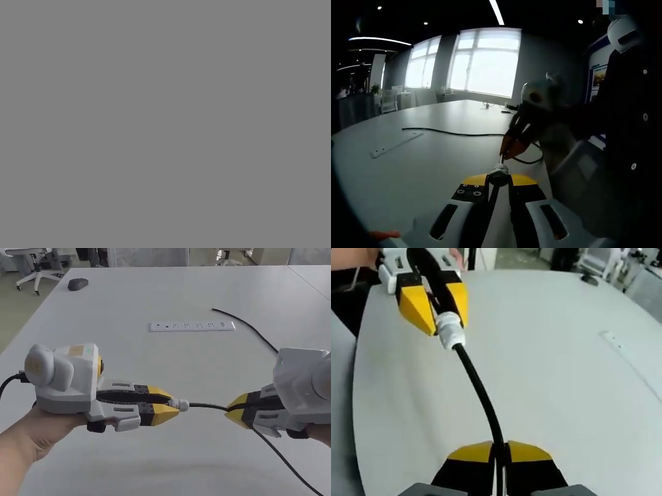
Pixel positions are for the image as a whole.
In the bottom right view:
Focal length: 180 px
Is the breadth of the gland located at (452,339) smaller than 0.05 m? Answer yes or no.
Yes
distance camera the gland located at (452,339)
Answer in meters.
0.136 m
